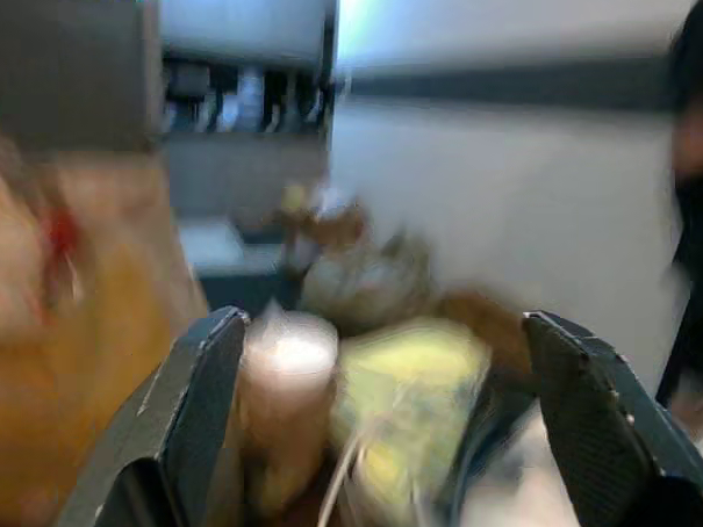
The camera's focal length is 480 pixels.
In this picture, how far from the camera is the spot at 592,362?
Around 3.2 inches
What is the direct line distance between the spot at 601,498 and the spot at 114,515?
Around 2.9 inches
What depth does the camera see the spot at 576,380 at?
Around 3.3 inches
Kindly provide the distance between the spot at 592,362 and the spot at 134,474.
Around 2.9 inches
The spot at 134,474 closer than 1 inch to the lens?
No
